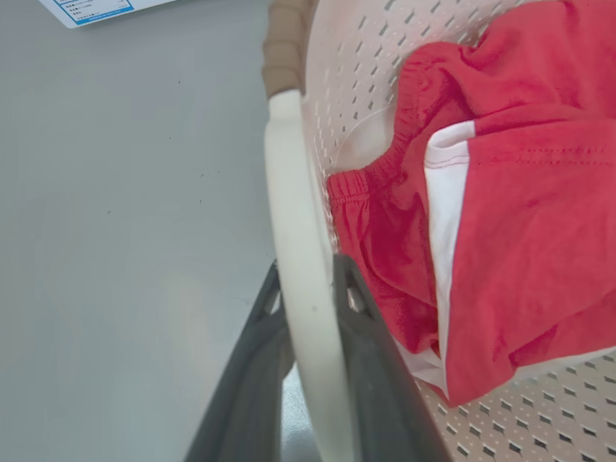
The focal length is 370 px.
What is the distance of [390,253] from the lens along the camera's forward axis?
7.06 inches

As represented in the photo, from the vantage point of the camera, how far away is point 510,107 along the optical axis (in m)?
0.154

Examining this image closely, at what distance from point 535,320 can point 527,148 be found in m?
0.073

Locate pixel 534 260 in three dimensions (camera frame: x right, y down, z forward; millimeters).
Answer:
(94, 12, 148)

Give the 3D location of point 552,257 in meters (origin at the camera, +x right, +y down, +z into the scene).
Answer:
(0.102, 0.011, 0.148)

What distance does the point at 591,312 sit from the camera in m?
0.157

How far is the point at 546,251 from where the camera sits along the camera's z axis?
0.148 meters

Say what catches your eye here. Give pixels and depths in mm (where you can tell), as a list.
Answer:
- thin white loop handle [295,191]
- red garment [591,199]: 140 mm

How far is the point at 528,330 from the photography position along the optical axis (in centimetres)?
15.4

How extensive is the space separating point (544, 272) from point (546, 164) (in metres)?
0.045

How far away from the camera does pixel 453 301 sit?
0.154 metres

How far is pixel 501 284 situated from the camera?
0.149 meters

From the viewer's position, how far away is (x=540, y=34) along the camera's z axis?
0.148 metres
